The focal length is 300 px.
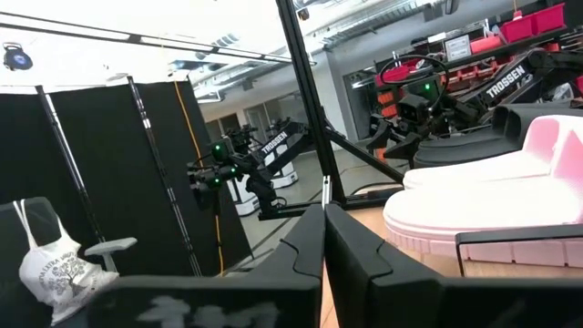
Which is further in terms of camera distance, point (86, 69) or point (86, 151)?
point (86, 69)

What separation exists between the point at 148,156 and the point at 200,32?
218.6cm

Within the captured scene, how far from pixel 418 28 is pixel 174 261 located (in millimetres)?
4766

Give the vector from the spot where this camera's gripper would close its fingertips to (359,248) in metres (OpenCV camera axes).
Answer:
(0.005, 0.001, -0.040)

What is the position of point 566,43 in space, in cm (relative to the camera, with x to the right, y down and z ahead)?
(168.7, -75.3, 180.5)

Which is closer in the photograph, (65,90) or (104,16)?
(65,90)

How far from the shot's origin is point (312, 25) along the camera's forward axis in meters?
4.926

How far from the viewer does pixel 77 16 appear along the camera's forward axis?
2.531 metres

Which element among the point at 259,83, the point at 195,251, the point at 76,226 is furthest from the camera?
the point at 259,83

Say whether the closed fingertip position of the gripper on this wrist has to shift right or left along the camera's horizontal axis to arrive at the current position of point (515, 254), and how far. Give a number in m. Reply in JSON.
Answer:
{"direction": "right", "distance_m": 0.122}

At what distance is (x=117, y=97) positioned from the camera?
2190 mm

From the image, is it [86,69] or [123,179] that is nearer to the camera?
[123,179]

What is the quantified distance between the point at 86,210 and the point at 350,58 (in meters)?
4.573

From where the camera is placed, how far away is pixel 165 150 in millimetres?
2410

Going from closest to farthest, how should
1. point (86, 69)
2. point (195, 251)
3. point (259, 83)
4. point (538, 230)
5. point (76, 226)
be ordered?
1. point (538, 230)
2. point (76, 226)
3. point (195, 251)
4. point (86, 69)
5. point (259, 83)

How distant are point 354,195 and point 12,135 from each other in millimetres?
2004

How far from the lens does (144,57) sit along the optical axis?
3.536 meters

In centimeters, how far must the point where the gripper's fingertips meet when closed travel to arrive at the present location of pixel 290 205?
82.1

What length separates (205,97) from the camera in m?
4.872

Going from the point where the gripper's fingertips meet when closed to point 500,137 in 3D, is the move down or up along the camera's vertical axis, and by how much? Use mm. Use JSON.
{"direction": "up", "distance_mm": 56}

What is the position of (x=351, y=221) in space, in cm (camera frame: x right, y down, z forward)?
(1.7, 1.7, 8.7)

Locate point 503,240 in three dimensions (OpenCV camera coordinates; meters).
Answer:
(0.126, 0.045, 0.174)

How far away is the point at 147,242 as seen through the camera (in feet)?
7.068

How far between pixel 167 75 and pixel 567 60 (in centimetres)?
415.8

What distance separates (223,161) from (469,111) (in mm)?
680

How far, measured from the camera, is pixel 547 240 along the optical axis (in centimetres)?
16.5

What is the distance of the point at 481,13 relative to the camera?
4278mm
